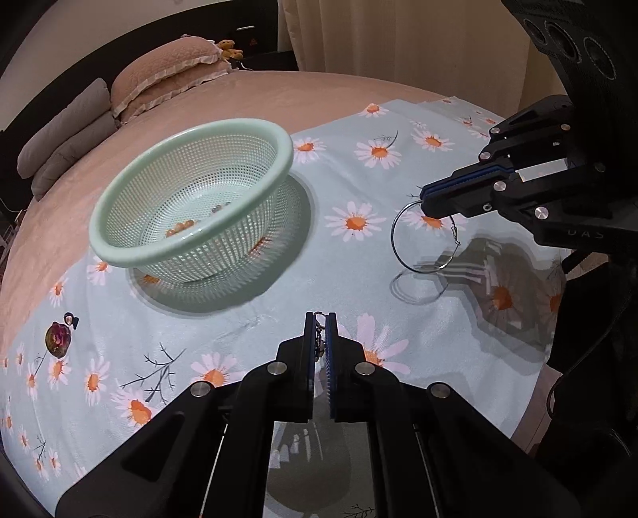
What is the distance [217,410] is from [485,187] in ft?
0.50

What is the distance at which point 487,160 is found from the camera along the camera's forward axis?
4.21 inches

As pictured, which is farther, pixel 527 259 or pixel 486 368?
pixel 527 259

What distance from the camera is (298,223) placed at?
236mm

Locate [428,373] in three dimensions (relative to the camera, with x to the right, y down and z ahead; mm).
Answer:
(74, 77, 141)

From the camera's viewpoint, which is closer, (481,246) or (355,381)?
(355,381)

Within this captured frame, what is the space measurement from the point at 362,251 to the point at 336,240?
0.03 m

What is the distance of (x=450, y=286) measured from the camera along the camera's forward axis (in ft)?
0.58

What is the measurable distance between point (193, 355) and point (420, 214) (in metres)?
0.24

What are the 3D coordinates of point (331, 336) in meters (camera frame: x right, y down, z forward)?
(0.005, 0.033, 0.101)

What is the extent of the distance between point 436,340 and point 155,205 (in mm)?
327

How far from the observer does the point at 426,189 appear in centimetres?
13.1

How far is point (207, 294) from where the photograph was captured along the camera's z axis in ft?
0.64

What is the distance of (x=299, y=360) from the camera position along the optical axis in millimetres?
86

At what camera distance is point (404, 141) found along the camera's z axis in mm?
311

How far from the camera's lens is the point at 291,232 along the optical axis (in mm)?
231

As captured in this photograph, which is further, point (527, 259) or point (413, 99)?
point (413, 99)

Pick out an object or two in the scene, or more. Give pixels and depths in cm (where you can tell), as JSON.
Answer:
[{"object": "small gold charm", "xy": [319, 339]}, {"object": "large thin silver hoop", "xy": [423, 239]}, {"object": "daisy-print cloth", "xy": [359, 191], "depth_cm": 25.8}]
